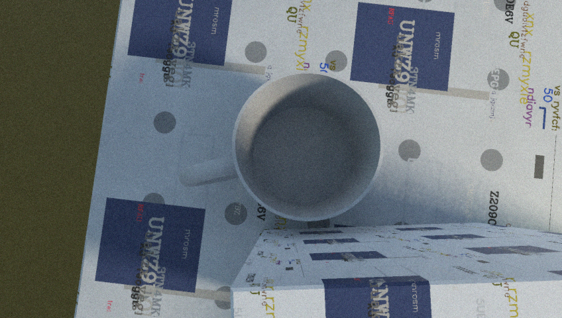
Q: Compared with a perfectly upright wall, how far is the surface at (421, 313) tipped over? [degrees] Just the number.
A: 90
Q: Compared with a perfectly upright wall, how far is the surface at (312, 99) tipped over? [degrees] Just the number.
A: 5
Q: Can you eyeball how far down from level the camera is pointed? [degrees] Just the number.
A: 85
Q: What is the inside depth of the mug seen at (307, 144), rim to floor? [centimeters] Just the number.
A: 6.8
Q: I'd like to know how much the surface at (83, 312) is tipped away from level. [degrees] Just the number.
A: 0
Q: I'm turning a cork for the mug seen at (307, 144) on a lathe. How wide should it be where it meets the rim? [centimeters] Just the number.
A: 7.5
